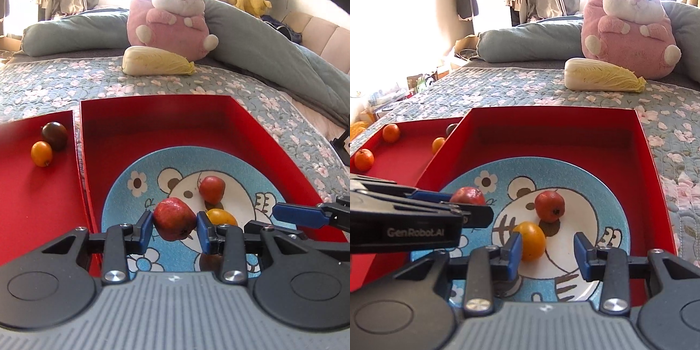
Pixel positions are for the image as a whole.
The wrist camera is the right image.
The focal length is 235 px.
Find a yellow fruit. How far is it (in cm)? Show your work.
Pixel: (531, 241)
Endpoints: (525, 221), (537, 259)
Span in the image = √((537 - 525)² + (259 - 221)²) = 40 px
Actual span ≈ 3.5 cm
Distance = focal length × actual span / span in the image = 235 × 3.5 / 40 = 20.6 cm
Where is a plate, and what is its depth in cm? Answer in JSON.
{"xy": [607, 201], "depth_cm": 22.3}
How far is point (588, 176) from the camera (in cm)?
24.3
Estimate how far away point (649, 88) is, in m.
0.537
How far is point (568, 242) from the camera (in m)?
0.219
